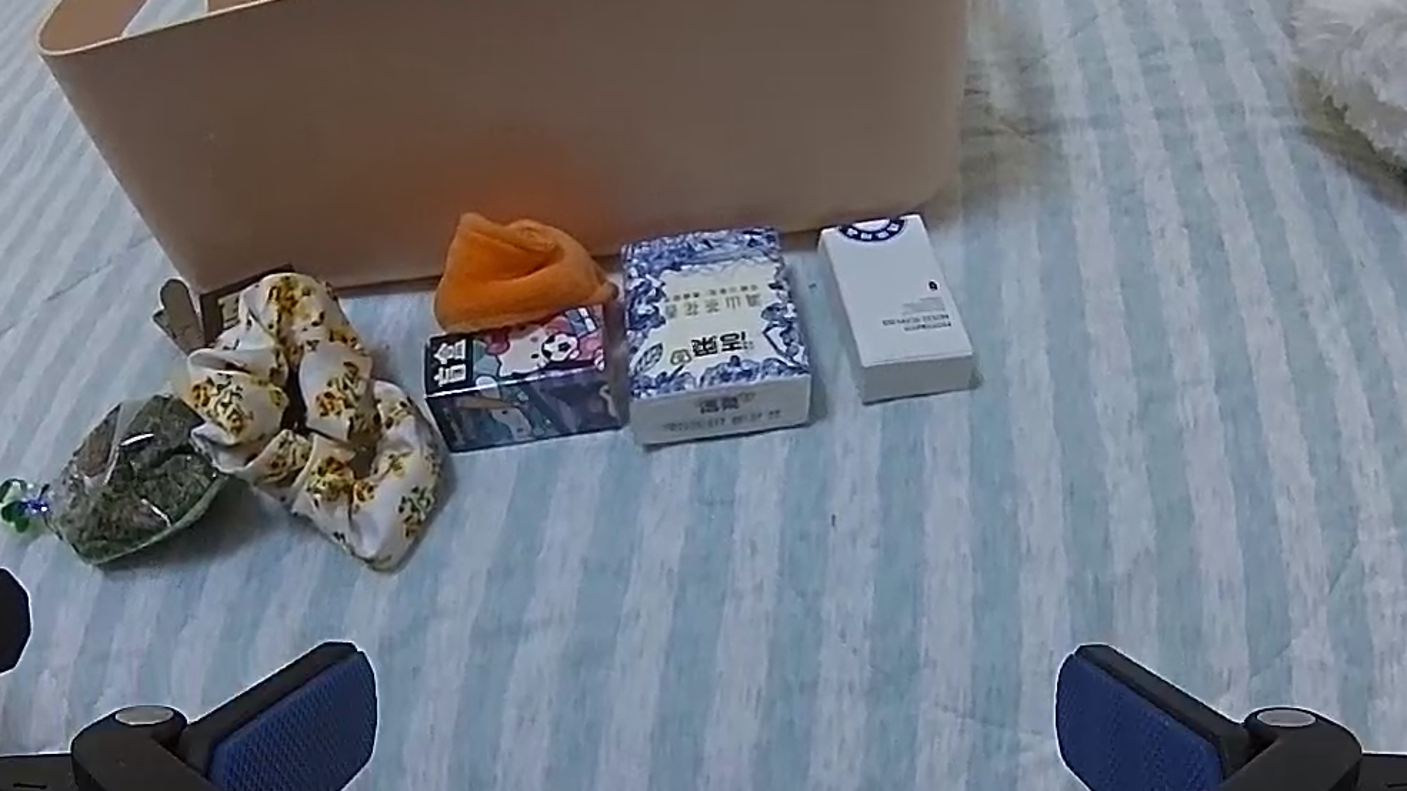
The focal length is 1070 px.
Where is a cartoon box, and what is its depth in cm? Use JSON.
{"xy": [529, 377], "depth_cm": 27.6}
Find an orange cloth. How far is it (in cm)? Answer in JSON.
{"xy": [509, 262], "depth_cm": 27.9}
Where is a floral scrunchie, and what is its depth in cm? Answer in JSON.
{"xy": [317, 411], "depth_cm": 26.5}
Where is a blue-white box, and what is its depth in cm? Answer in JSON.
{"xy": [713, 337], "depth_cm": 28.1}
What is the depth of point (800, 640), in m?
0.250
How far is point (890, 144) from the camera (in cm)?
31.3
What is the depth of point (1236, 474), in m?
0.265
